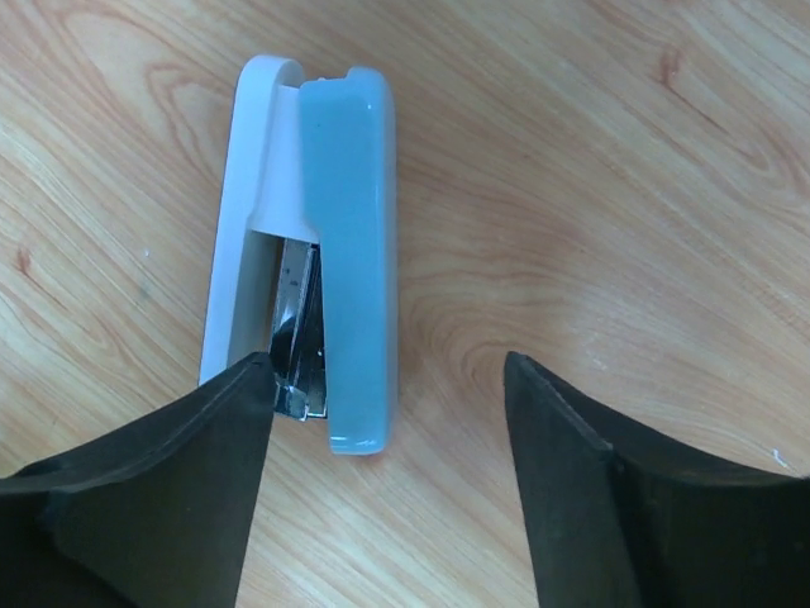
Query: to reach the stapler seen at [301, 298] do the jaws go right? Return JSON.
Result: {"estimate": false}
